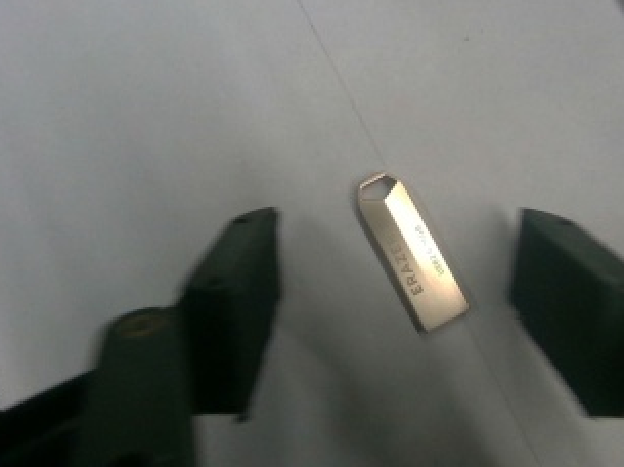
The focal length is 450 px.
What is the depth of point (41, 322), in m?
0.108
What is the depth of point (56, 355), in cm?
10.7
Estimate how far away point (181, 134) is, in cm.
11.3
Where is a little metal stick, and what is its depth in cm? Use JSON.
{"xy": [412, 255], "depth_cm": 10.7}
